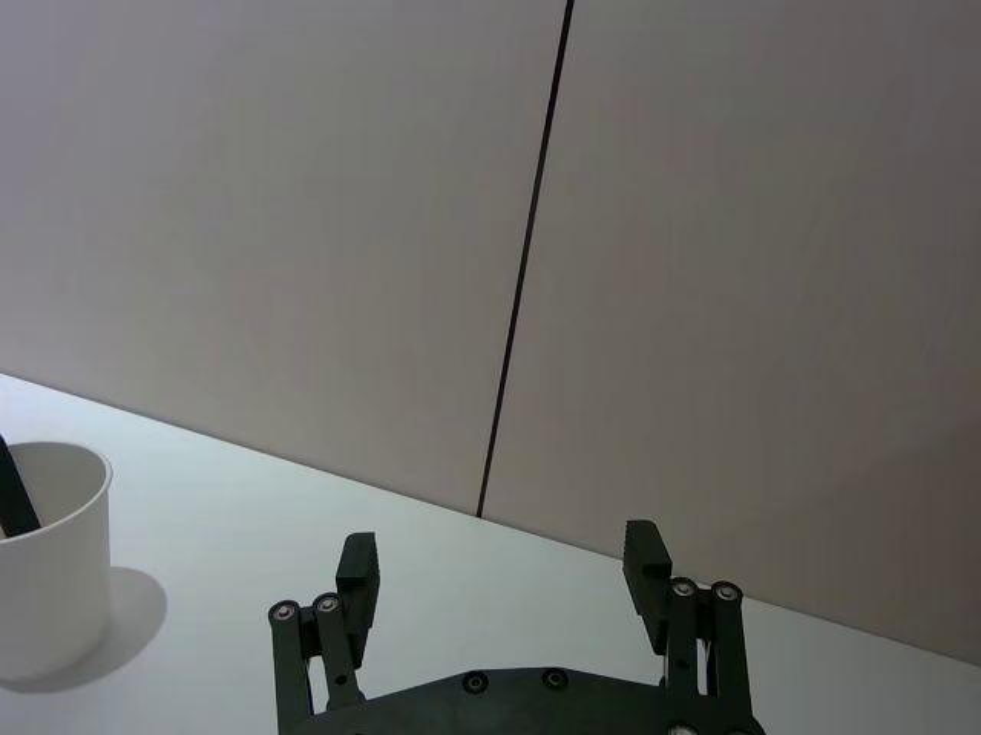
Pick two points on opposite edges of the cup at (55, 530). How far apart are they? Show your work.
Actual size ~ 13.9 cm
Edge pixels: (54, 671), (56, 443)
Apparent size = sqrt((56 - 54)**2 + (671 - 443)**2) = 228 px
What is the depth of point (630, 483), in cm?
47.7
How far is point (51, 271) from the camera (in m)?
0.53
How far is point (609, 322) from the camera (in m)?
0.42
